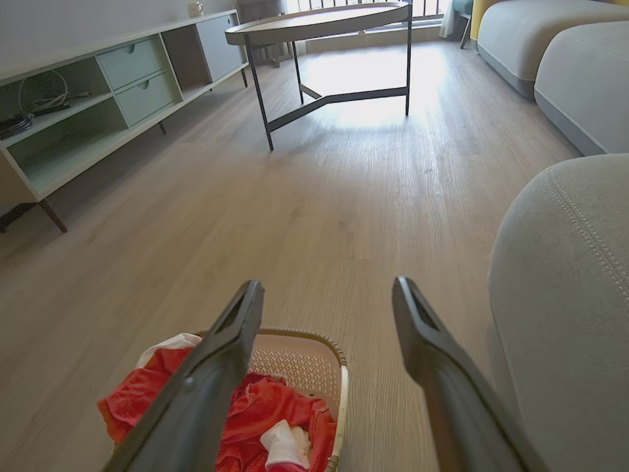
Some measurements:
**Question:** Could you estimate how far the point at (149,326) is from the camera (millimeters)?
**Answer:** The point at (149,326) sits about 774 mm away.

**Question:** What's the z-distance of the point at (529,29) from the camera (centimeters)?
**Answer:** About 138 cm from the camera.

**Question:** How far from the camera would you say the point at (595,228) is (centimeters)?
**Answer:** 32 cm.

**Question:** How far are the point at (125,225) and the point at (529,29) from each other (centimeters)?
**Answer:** About 186 cm, straight-line.

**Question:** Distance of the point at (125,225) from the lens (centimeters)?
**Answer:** That's 117 cm.

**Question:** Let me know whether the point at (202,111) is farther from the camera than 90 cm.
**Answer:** Yes.

